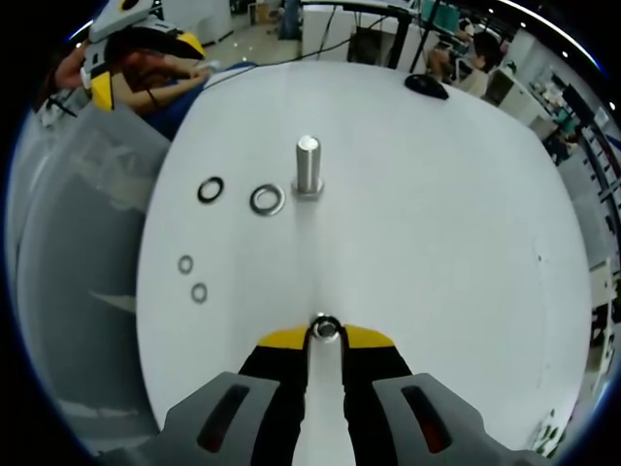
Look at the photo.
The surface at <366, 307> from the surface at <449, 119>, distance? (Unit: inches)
14.6 inches
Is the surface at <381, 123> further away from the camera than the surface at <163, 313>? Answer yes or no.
Yes
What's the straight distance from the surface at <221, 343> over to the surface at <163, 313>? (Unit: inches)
2.9 inches
